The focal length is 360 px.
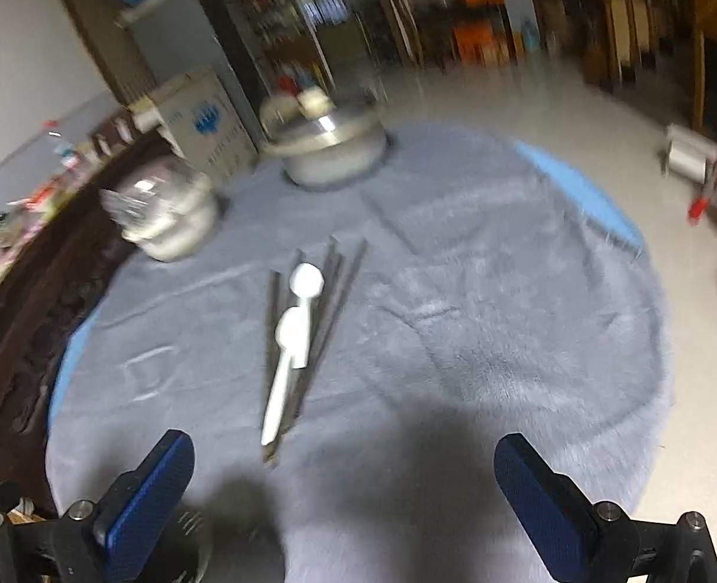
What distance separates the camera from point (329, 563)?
20.4 centimetres

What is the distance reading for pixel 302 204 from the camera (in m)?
0.585

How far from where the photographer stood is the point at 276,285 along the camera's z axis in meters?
0.451

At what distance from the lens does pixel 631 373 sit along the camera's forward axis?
0.230 meters

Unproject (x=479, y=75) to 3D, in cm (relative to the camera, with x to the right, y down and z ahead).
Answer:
(119.6, -215.4, 297.1)

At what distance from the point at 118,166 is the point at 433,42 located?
3.936 metres

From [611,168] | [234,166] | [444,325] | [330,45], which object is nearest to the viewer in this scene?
[444,325]

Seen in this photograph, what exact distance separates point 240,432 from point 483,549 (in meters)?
0.237

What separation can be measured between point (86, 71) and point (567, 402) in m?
2.870

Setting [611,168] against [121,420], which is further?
[611,168]

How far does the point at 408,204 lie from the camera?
0.488 m

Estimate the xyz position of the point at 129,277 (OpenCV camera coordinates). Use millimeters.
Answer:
(-470, -38, 642)

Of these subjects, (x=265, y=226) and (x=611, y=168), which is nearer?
(x=265, y=226)

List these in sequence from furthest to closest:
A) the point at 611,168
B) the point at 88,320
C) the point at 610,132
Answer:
1. the point at 610,132
2. the point at 611,168
3. the point at 88,320

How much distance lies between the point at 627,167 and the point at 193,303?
1914 mm

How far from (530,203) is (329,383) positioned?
32.8cm

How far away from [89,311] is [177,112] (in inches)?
59.22

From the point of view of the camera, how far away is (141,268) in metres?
0.652

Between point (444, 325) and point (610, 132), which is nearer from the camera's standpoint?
point (444, 325)

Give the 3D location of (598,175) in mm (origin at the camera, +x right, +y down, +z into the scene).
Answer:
(1125, -569, 1366)

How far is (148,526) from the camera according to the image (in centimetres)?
6.6

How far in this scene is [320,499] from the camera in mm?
244

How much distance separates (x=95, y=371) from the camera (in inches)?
18.17
